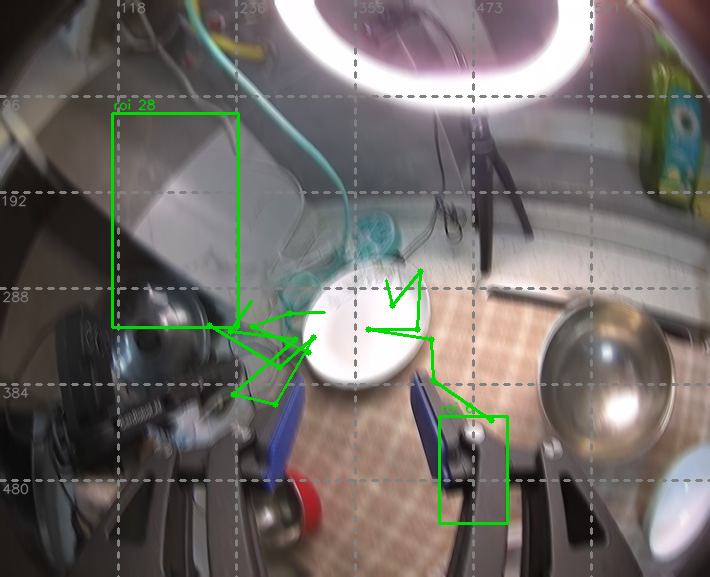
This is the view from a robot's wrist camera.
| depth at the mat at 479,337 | 0.289 m |
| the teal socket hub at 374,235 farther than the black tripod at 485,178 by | 0.212 m |
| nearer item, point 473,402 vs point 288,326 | point 473,402 |
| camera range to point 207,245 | 0.436 m |
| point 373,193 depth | 0.479 m |
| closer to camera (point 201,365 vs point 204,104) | point 204,104 |
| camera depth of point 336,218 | 0.583 m |
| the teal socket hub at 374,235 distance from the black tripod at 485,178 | 0.240 m |
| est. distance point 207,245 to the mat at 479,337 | 0.458 m |
